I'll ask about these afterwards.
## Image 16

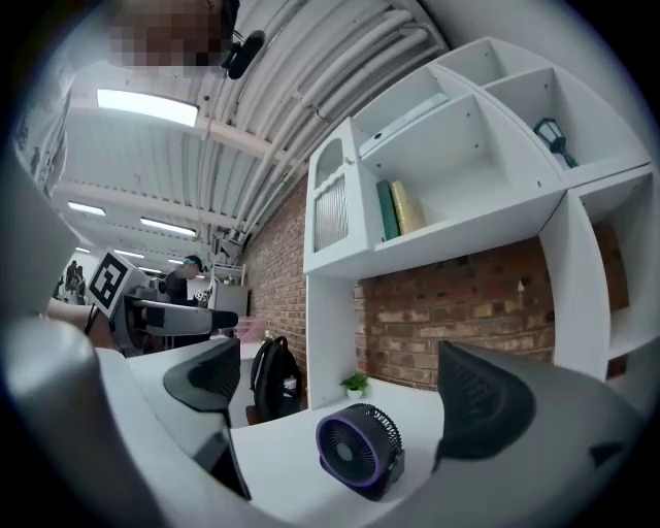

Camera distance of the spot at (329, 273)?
Roughly 596 mm from the viewpoint.
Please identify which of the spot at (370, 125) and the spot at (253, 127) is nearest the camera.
The closer one is the spot at (370, 125).
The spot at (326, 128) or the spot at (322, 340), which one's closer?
It looks like the spot at (322, 340) is nearer.
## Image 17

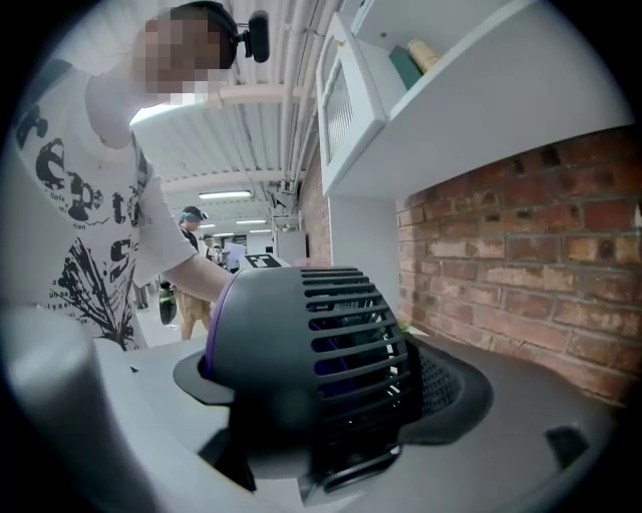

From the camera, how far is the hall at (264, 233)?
Estimated at 3977 mm.
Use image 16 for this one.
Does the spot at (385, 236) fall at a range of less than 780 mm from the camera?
Yes.
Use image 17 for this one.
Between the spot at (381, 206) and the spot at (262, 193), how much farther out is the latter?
The spot at (262, 193) is 3255 mm farther back.
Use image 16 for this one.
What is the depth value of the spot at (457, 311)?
Looks like 445 mm.
